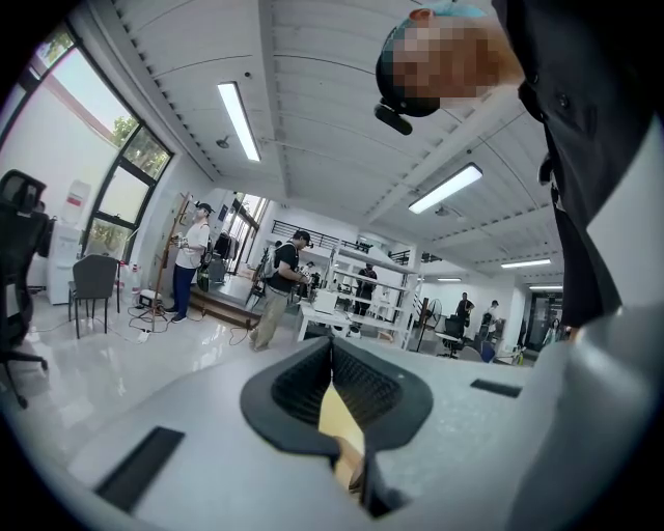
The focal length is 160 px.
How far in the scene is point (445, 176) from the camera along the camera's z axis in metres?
1.725

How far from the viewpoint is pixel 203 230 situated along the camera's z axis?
1.781 m

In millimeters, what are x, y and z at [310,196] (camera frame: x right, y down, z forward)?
(-417, -1460, 3329)

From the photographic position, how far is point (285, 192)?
306.1cm

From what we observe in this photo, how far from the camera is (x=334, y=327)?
2864 millimetres

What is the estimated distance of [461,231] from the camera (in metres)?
2.857

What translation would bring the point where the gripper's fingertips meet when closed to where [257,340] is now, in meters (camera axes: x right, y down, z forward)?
(-0.943, 0.977, 1.715)

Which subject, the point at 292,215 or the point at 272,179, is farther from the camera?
the point at 292,215

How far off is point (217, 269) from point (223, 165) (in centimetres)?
258.6

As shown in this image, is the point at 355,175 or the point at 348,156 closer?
the point at 348,156

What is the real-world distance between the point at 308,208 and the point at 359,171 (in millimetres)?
1539

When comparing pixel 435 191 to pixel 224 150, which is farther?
pixel 224 150

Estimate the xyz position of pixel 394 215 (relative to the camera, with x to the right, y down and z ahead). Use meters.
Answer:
(1.405, -1.012, 3.169)

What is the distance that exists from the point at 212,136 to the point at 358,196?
2.841 m

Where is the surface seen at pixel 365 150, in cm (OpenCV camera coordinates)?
(47.5, -146.3, 178.6)

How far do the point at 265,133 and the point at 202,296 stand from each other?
3.017m

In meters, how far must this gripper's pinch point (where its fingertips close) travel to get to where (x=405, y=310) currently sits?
3.880

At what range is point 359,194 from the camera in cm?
282.2

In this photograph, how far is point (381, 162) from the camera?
1.907m

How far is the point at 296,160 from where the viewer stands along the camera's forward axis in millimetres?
2264

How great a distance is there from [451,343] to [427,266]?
3.137m

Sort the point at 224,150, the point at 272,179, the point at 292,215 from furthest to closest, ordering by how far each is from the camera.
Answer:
the point at 292,215
the point at 272,179
the point at 224,150

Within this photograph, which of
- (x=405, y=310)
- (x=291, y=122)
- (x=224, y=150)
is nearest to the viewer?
(x=291, y=122)

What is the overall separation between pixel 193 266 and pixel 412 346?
5008 mm

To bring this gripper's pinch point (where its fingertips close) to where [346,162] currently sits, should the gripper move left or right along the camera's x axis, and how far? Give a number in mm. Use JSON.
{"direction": "right", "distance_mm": 231}

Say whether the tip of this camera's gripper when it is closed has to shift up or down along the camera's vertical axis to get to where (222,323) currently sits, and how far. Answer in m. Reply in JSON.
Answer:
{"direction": "down", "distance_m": 0.978}

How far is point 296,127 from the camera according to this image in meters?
1.612
